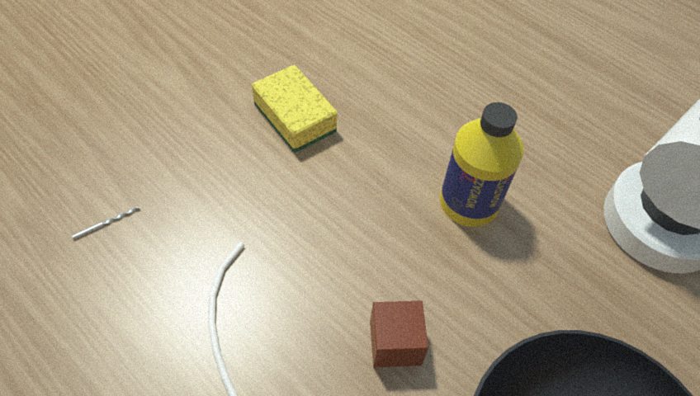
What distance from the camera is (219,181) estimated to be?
655 mm

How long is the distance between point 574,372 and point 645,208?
0.620 feet

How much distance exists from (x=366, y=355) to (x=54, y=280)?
30.0 centimetres

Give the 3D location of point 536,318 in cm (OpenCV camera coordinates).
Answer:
(17.5, 11.3, 58.0)

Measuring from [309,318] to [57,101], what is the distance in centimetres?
39.5

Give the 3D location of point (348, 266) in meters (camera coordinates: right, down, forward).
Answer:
(-0.001, 0.067, 0.603)

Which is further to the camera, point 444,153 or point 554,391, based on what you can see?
point 444,153

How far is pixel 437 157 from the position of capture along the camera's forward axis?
2.246 feet

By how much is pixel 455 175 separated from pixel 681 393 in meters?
0.259

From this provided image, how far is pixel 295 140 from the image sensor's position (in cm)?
66.2

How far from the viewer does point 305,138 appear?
670 millimetres

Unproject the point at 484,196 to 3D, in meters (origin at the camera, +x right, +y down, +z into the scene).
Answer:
(0.128, -0.001, 0.590)

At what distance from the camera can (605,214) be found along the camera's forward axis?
641 mm

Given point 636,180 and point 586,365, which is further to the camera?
point 636,180

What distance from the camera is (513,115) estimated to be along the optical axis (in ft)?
1.777

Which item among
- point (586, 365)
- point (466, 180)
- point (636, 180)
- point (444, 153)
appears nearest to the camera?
point (586, 365)

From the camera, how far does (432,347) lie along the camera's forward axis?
1.837 feet

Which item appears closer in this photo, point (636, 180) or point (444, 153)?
point (636, 180)

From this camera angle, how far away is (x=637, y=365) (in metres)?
0.509

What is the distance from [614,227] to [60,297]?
1.769ft

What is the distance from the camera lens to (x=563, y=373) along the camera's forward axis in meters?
0.530

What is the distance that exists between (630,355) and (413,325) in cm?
17.8

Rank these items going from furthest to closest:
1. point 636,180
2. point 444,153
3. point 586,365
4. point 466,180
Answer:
point 444,153
point 636,180
point 466,180
point 586,365
